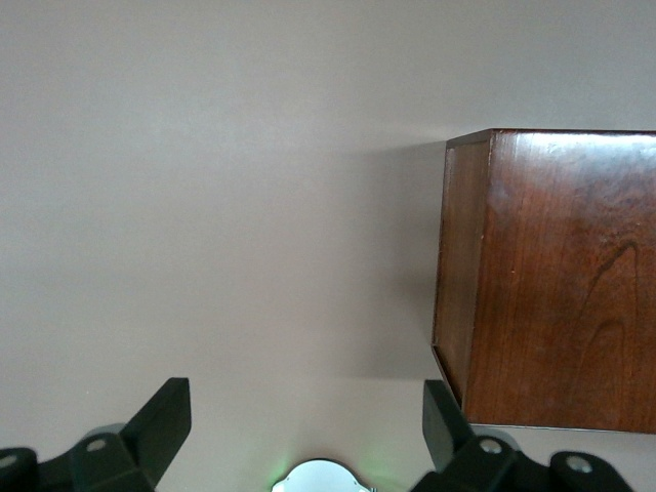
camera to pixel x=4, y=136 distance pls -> About 25.6 inches
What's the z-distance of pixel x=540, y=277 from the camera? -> About 17.1 inches
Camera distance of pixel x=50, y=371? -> About 29.0 inches
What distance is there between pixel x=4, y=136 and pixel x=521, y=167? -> About 30.8 inches
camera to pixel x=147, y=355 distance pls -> About 28.3 inches
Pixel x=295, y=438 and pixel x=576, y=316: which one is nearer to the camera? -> Pixel x=576, y=316
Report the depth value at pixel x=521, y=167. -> About 16.3 inches
